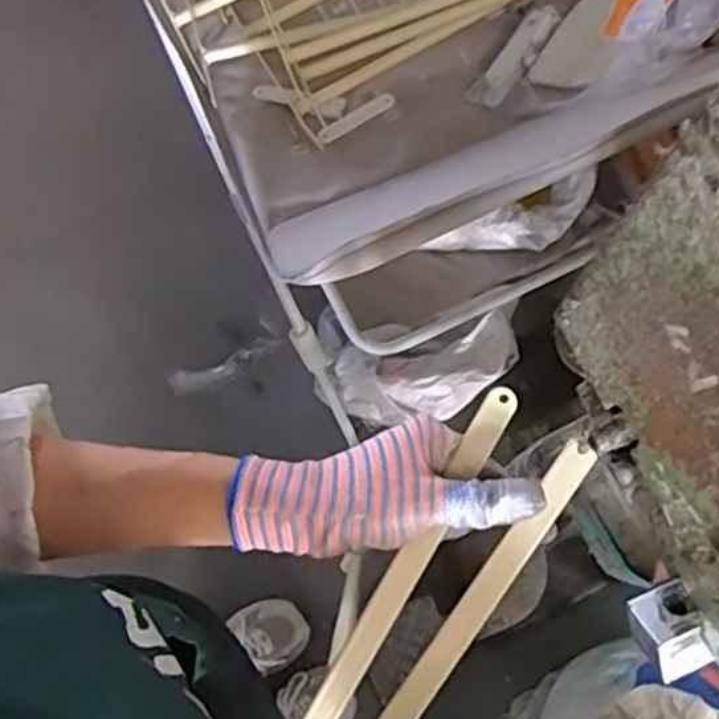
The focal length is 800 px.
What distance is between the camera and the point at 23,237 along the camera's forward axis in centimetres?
191.5

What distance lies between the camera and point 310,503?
0.40m

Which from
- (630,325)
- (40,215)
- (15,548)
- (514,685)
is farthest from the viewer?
(40,215)

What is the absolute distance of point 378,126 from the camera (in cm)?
82.4

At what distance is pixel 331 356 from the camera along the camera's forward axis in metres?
1.38

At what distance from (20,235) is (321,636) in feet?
3.91

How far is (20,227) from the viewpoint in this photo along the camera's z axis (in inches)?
76.06

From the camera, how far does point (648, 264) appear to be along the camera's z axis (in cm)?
17.3

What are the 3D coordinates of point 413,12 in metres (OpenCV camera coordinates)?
(0.055, -0.351, 0.803)

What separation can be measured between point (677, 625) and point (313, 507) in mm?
191

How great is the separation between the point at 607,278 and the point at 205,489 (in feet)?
0.88

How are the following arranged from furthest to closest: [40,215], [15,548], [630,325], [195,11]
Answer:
[40,215], [195,11], [15,548], [630,325]

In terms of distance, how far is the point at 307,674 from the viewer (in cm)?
139.2

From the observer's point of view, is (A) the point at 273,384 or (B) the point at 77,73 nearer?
(A) the point at 273,384

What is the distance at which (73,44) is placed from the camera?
6.618 feet

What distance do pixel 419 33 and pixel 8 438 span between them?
60.6 cm

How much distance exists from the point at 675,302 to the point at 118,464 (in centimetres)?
31.4

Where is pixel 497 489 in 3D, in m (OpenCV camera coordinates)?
(0.070, 0.066, 0.400)

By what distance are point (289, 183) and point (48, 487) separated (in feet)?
1.53

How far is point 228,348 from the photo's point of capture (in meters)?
1.54

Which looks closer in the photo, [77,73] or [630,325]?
[630,325]

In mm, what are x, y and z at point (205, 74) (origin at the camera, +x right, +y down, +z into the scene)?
(-161, -300, 844)
